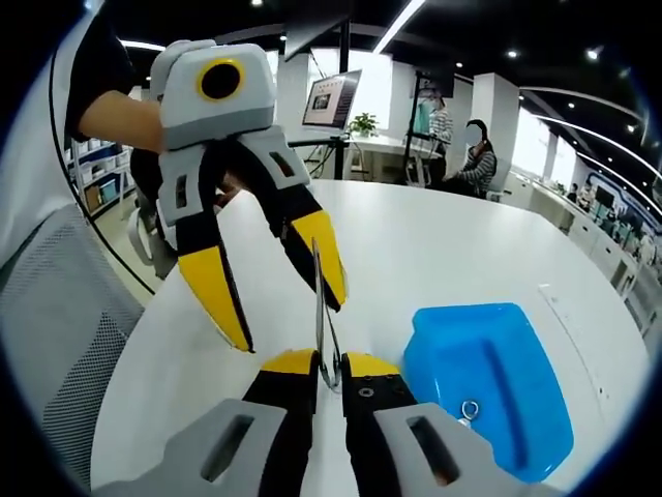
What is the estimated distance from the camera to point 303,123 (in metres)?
0.815

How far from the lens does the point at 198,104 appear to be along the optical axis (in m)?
0.085

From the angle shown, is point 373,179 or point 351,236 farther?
point 373,179

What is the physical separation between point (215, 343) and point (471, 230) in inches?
18.83

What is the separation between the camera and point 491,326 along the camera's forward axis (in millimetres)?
161

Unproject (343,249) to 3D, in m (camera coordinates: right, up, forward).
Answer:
(0.016, 0.005, 0.306)

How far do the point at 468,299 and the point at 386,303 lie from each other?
0.364 feet

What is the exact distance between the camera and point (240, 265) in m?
0.262

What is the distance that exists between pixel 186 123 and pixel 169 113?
0.047 ft

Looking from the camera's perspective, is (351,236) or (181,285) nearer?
(181,285)

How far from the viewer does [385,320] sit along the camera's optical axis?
205mm

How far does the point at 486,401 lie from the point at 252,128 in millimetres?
283

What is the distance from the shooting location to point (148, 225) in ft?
2.792

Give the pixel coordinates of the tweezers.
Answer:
[319,300]

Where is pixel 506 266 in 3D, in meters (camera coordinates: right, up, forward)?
(0.305, -0.025, 0.292)

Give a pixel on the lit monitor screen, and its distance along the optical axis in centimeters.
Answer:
[333, 95], 63.1 centimeters

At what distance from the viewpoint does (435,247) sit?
0.326m

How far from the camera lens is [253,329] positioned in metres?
0.185

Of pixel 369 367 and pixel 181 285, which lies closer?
pixel 369 367
